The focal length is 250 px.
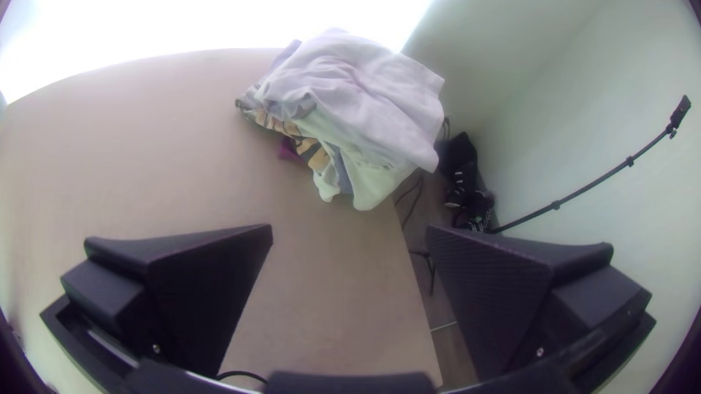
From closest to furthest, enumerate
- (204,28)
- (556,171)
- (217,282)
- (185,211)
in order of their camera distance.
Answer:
(217,282), (185,211), (204,28), (556,171)

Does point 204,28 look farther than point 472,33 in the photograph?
No

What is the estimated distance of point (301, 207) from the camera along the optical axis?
0.374m

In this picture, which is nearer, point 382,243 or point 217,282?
point 217,282

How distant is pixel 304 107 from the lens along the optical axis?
0.320 metres

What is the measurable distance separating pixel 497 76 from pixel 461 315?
4.466 feet

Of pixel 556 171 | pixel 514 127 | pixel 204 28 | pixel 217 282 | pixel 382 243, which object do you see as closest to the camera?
pixel 217 282

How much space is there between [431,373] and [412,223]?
118.3 cm

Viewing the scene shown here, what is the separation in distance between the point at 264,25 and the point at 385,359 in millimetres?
875

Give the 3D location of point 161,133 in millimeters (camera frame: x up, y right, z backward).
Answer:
(58, -331, -342)

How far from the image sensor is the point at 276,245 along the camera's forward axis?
33.5 centimetres

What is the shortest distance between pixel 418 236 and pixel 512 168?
2.476ft

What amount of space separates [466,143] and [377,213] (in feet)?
4.763

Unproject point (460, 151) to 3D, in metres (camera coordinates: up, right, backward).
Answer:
(0.110, 0.751, -1.616)

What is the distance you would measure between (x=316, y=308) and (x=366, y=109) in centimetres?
27.9

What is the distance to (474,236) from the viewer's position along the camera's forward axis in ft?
0.244

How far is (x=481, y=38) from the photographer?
85.5 centimetres

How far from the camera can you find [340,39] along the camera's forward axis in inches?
14.42

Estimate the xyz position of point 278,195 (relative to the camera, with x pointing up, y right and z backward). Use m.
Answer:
(-0.044, -0.111, -0.370)

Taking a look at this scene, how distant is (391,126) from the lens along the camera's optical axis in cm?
30.2

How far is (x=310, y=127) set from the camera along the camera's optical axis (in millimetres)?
358

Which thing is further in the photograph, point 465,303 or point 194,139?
point 194,139

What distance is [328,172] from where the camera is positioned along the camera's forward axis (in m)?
0.370
